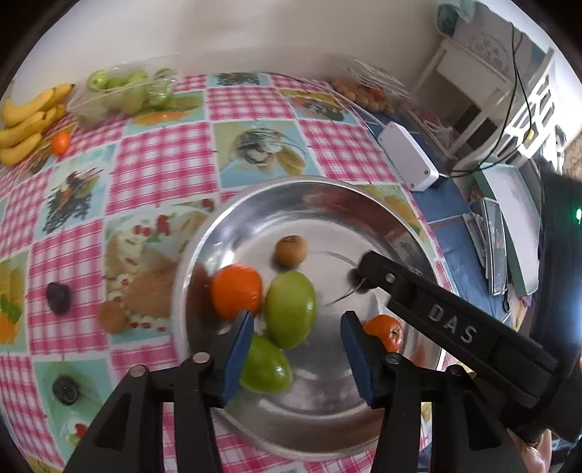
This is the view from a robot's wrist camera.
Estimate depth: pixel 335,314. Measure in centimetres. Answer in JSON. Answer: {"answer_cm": 18.5}
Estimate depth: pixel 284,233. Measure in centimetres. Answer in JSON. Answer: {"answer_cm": 20.0}
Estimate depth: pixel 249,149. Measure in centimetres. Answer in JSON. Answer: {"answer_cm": 23.5}
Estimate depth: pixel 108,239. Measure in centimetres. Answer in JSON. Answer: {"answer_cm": 15.2}
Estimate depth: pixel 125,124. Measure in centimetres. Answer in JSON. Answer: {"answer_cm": 20.3}
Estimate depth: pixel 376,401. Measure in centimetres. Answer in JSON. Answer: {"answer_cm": 6.1}
